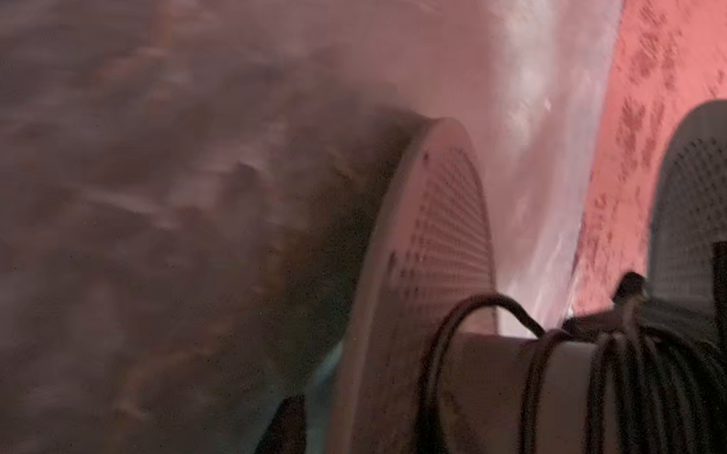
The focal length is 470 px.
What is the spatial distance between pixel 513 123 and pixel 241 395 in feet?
0.562

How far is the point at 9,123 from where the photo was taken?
5.0cm

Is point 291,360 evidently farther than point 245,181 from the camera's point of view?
Yes

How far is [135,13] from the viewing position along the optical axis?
0.057 metres

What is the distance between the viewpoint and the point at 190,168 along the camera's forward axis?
7.2cm

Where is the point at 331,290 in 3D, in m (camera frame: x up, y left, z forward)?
(-0.013, 0.008, 0.117)

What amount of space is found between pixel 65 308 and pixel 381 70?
7.7 cm

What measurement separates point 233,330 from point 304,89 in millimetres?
44

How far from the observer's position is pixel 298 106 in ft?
0.291

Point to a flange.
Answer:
(430, 244)

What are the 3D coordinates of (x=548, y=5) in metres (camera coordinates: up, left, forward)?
(0.103, -0.092, 0.223)

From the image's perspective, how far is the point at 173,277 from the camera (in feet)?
0.248

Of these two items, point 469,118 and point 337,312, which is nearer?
point 337,312

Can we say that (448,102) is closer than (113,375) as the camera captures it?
No

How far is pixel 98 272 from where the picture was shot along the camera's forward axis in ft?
0.213

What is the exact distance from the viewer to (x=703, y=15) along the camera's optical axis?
470 mm

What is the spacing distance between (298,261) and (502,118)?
0.133 m

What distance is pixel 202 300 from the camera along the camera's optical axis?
0.083m

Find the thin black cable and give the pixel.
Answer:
(644, 390)
